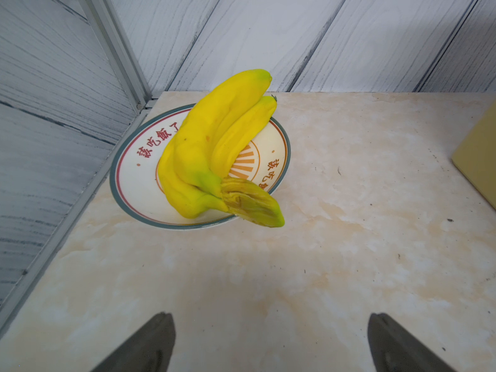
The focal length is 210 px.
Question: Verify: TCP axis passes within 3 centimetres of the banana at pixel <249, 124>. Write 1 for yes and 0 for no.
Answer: 0

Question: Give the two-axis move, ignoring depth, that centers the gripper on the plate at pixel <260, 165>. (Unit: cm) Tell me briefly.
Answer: About 0.4 centimetres left and 1.0 centimetres up.

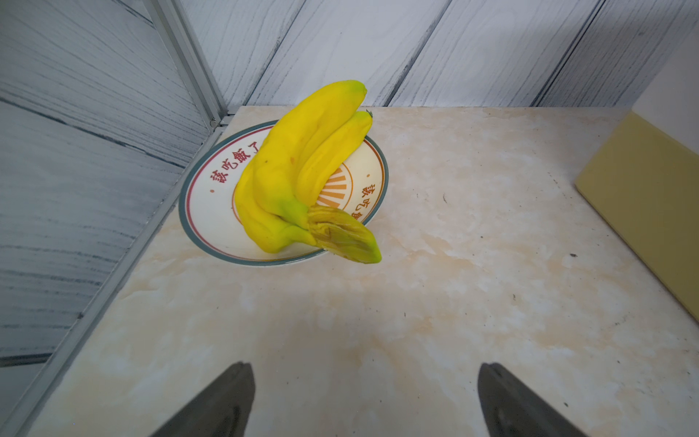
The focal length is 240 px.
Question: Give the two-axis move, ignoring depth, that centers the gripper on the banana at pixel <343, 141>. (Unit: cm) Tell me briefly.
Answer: About 1.4 centimetres left and 5.2 centimetres up.

